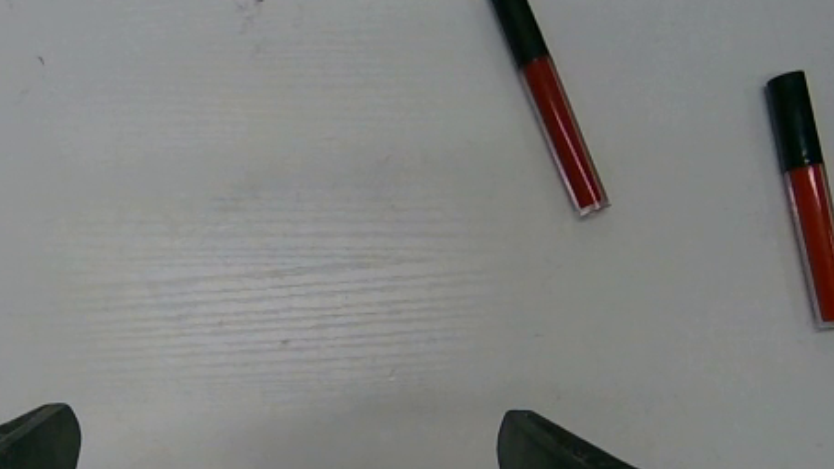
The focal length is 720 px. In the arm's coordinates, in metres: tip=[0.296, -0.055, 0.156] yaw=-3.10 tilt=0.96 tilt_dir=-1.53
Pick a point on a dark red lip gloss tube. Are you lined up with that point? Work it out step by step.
Dark red lip gloss tube: pixel (528, 45)
Where the gripper would land, going straight down: (303, 412)
Offset right in the image ≈ 0.089 m
Offset up in the image ≈ 0.145 m
Image right, in the arm's axes = (cos(yaw), sin(yaw)) = (cos(-3.10), sin(-3.10)) = (-0.999, -0.042)
Image up, in the arm's axes = (-sin(yaw), cos(yaw)) = (0.042, -0.999)
Move = offset right × image right + offset up × image up = 0.089 × (-0.999, -0.042) + 0.145 × (0.042, -0.999) = (-0.083, -0.149) m
Goal = tip + move = (0.296, -0.055) + (-0.083, -0.149) = (0.213, -0.204) m
Length of the move = √((-0.083)² + (-0.149)²) = 0.171 m
Lined up (within 0.02 m)? 0.171 ≥ 0.02, so no
